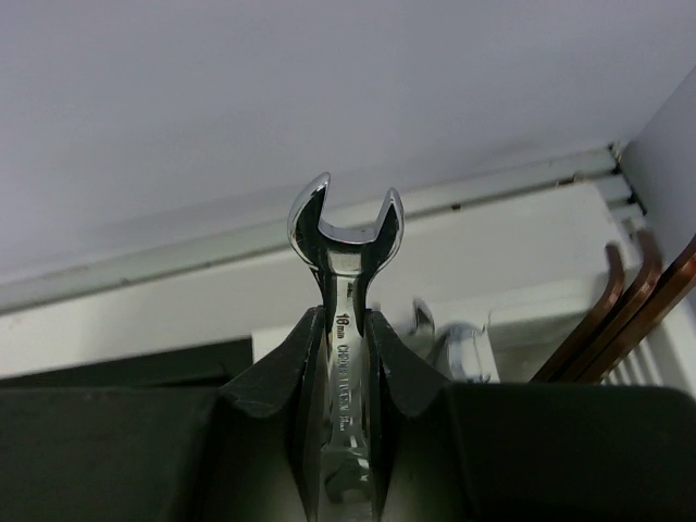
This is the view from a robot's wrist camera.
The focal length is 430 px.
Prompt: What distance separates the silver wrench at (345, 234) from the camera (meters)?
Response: approx. 0.134 meters

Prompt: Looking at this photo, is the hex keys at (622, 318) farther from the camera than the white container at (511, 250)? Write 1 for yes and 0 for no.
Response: 0

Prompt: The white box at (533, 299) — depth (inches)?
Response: approx. 7.5 inches

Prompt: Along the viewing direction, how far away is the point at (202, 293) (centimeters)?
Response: approx. 34.8 centimeters

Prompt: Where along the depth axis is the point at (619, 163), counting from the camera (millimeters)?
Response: approx. 377 millimeters

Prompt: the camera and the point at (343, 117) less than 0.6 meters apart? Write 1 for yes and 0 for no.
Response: 1

